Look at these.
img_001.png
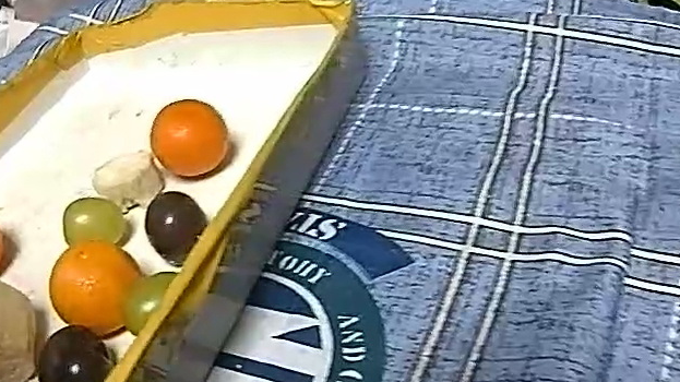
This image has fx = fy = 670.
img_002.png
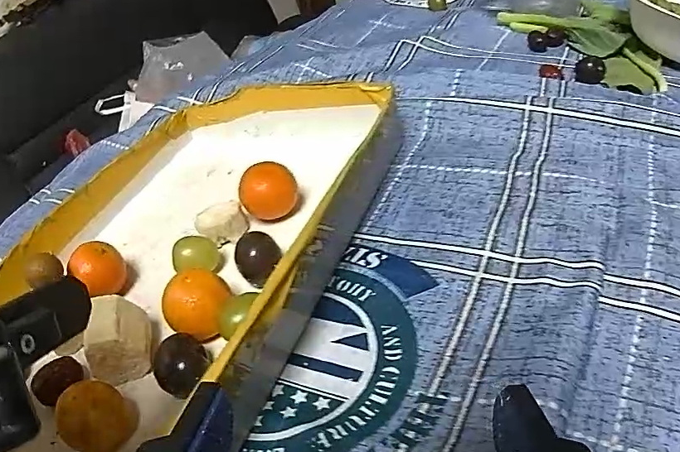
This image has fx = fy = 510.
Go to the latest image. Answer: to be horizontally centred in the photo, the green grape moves right.
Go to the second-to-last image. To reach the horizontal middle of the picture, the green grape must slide right.
